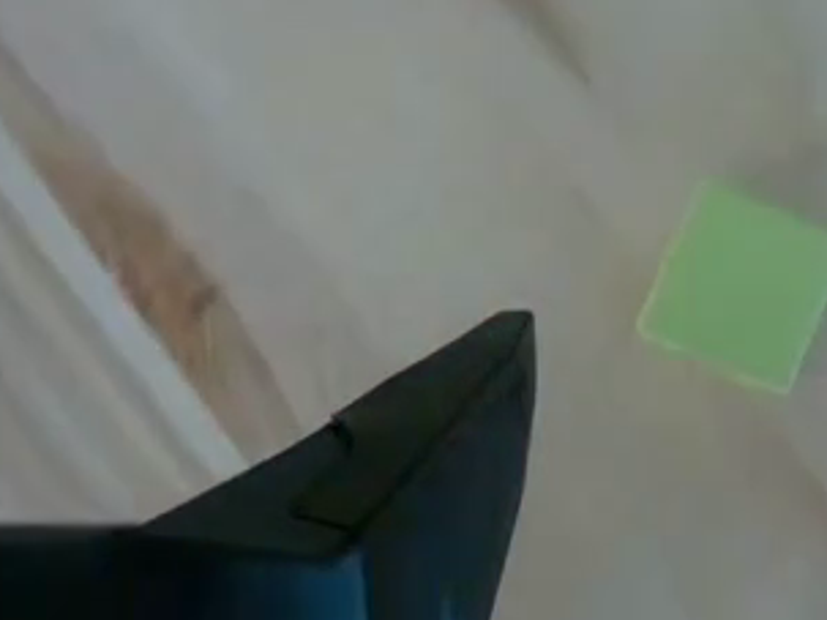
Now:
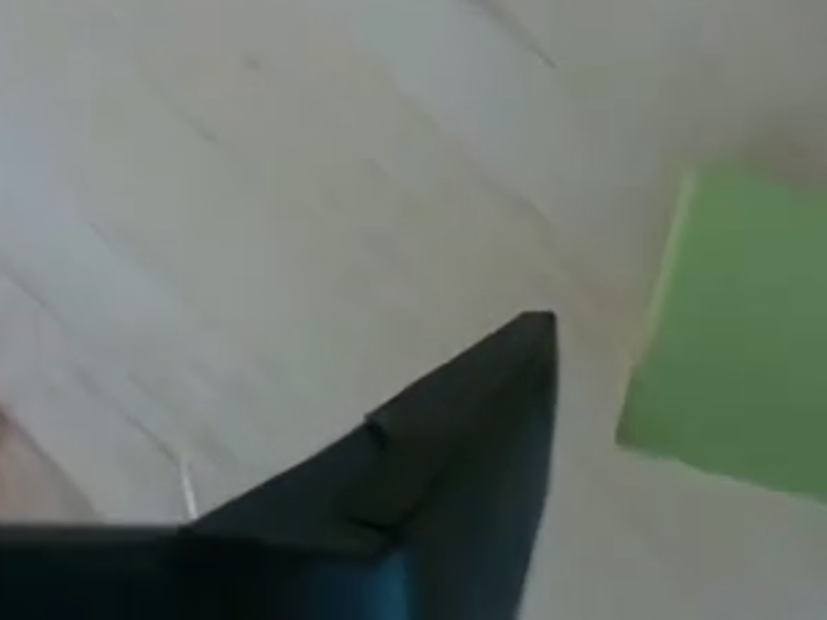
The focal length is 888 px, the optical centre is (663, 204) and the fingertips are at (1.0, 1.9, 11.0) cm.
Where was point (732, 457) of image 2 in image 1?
[705, 348]
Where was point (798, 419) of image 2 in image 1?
[745, 331]
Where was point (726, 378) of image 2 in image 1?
[706, 303]
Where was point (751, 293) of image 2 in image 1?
[727, 257]
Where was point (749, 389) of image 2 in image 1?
[719, 311]
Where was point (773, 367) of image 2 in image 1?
[734, 300]
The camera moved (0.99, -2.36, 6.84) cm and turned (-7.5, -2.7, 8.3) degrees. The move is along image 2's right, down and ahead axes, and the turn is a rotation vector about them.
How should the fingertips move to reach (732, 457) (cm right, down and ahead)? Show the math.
Same point in image 1: (705, 348)
Lens distortion: small
Without the rotation = (705, 348) rotated by (7.5, 2.7, -8.3) degrees = (758, 221)
Disparity in y = 221 - 457 = -236 px
Pixels from centre = 221 - 204 = 17 px
Depth = (focal length · move down - pixels from centre · move ahead) / disparity = (888 · (-2.36) - 17 · 6.84) / (-236) = (-2095.68 - 116.28) / (-236) = -2211.96 / (-236) = 9.4 cm
Right of the camera = (x - centre x) · depth / focal length = (732 - 663) · 9.4 / 888 = 0.7 cm
Down from the camera = (y - centre y) · depth / focal length = (457 - 204) · 9.4 / 888 = 2.7 cm
From the fingertips = (right, down, depth) - fingertips = (0.7, 2.7, 9.4) - (1.0, 1.9, 11.0) = (-0.3, 0.8, -1.6) cm
Between the fingers? yes
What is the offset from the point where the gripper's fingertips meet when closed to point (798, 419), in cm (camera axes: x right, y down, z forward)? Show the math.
Same point in image 1: (745, 331)
Lens distortion: small
Without the rotation = (745, 331) rotated by (7.5, 2.7, -8.3) degrees = (795, 199)
Disparity in y = 199 - 419 = -220 px
Pixels from centre = 199 - 204 = -5 px
Depth = (focal length · move down - pixels from centre · move ahead) / disparity = (888 · (-2.36) - (-5) · 6.84) / (-220) = (-2095.68 - (-34.2)) / (-220) = -2061.48 / (-220) = 9.4 cm
Right of the camera = (x - centre x) · depth / focal length = (798 - 663) · 9.4 / 888 = 1.4 cm
Down from the camera = (y - centre y) · depth / focal length = (419 - 204) · 9.4 / 888 = 2.3 cm
From the fingertips = (right, down, depth) - fingertips = (1.4, 2.3, 9.4) - (1.0, 1.9, 11.0) = (0.4, 0.4, -1.6) cm
Between the fingers? yes
